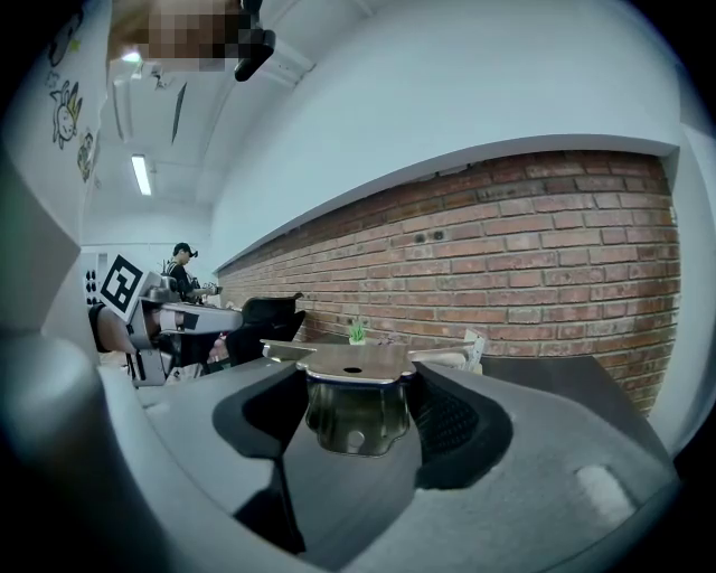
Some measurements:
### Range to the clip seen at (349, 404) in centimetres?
8.5 cm.

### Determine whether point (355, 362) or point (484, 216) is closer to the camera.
Point (355, 362).

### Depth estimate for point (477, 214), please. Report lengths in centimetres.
47.8 cm.

